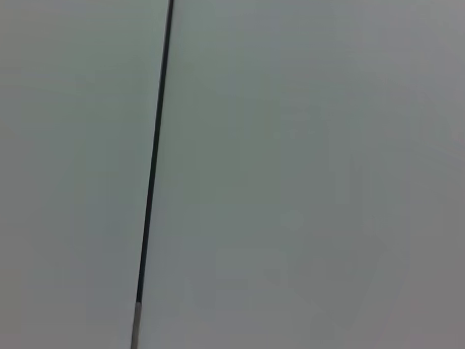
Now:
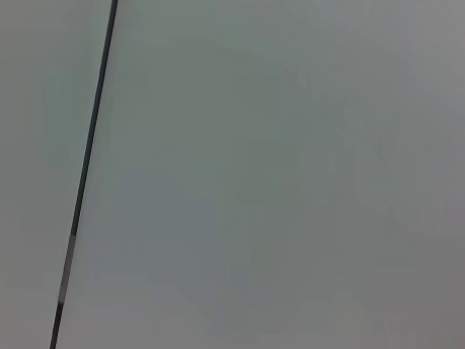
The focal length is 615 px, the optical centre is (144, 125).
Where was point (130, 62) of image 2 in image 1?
[185, 122]
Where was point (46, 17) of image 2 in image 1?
[99, 83]
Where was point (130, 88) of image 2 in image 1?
[187, 149]
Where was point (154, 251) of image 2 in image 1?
[224, 316]
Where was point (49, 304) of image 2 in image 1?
out of view
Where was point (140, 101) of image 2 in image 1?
[198, 162]
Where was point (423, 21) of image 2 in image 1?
out of view
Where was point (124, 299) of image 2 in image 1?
out of view
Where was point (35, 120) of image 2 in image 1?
[95, 188]
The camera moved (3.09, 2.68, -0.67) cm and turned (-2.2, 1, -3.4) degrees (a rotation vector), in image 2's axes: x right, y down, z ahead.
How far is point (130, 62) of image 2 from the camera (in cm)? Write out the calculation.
In image 1: (185, 122)
Lens distortion: small
Without the rotation = (185, 122) rotated by (2.2, -1, 3.4) degrees = (175, 101)
Parallax in x = 175 - 130 = 45 px
Pixels from centre = 175 - 144 = 31 px
Depth = (focal length × move right - pixels from centre × move ahead) / parallax = (615 × 3.09 - 31 × (-0.67)) / 45 = (1900.35 - (-20.77)) / 45 = 1921.12 / 45 = 42.7 cm
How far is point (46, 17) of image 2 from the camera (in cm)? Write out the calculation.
In image 1: (99, 83)
Lens distortion: small
Without the rotation = (99, 83) rotated by (2.2, -1, 3.4) degrees = (91, 56)
Parallax in x = 91 - 46 = 45 px
Pixels from centre = 91 - 144 = -53 px
Depth = (focal length × move right - pixels from centre × move ahead) / parallax = (615 × 3.09 - (-53) × (-0.67)) / 45 = (1900.35 - 35.51) / 45 = 1864.84 / 45 = 41.4 cm
